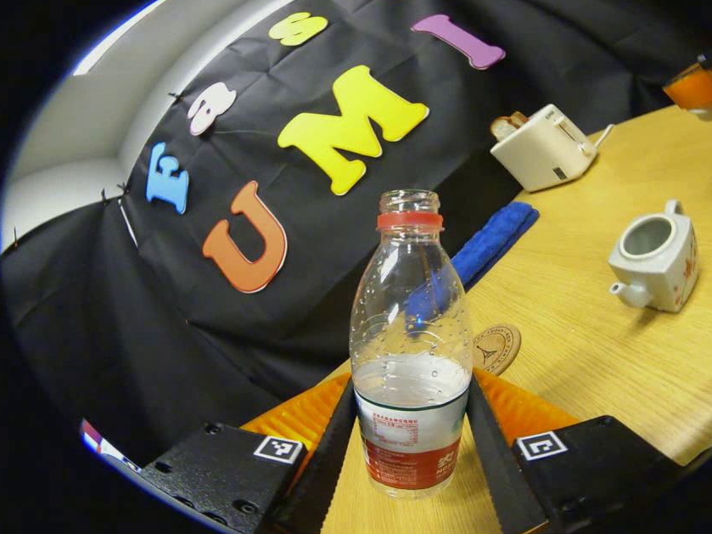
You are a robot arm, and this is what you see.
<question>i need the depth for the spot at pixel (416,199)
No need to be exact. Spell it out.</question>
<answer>ten centimetres</answer>
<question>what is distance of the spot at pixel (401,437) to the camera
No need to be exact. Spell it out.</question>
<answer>nine centimetres</answer>
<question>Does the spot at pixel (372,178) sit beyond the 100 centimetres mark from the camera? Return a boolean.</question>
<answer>false</answer>
